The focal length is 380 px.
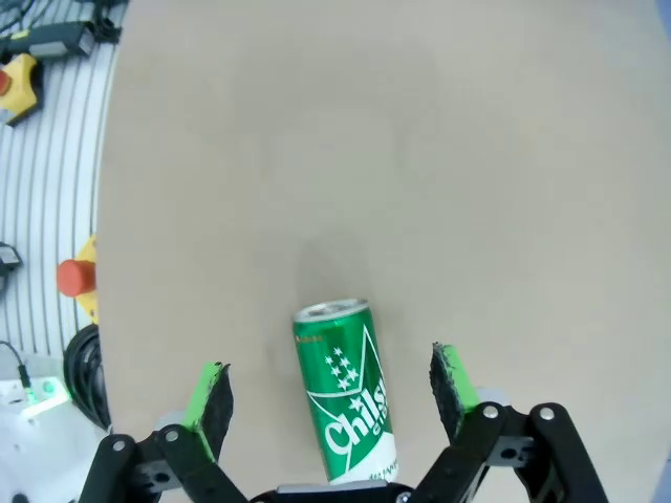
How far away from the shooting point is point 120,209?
0.262 meters

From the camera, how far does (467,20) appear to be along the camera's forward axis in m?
0.261

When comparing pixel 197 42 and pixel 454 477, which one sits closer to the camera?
pixel 454 477

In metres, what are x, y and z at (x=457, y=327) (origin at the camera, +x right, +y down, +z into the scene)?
(0.090, 0.050, 0.265)

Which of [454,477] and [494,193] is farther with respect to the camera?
[494,193]

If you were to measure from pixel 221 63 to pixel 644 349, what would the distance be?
45.3 cm

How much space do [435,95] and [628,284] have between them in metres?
0.237

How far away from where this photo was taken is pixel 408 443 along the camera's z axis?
26.7 centimetres

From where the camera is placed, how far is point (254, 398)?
0.266 m

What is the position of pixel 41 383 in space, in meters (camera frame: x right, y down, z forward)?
(-0.379, 0.160, 0.363)

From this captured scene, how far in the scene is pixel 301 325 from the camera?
224 millimetres

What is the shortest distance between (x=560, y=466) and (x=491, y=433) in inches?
0.86

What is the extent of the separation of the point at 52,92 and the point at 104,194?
0.314 m

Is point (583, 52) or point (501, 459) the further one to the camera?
point (583, 52)

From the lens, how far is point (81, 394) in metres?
0.362

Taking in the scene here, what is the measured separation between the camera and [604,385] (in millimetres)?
267

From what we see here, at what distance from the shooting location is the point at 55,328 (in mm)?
394

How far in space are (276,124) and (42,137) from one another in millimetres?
395

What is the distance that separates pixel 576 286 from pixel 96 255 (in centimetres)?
39.0

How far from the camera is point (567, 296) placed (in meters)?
0.265

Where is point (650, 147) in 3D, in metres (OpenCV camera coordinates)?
(0.306, -0.109, 0.262)
